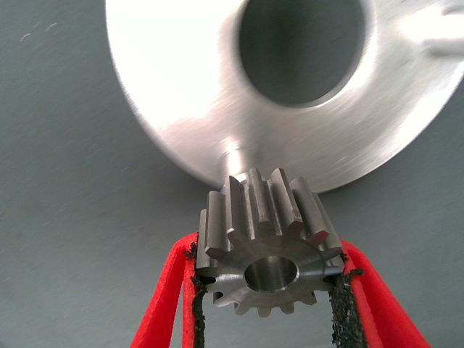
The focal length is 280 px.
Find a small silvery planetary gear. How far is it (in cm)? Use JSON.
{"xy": [270, 246], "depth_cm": 7.4}
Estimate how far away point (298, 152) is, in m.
0.13
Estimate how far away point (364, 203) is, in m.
0.15
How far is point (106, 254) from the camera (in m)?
0.15
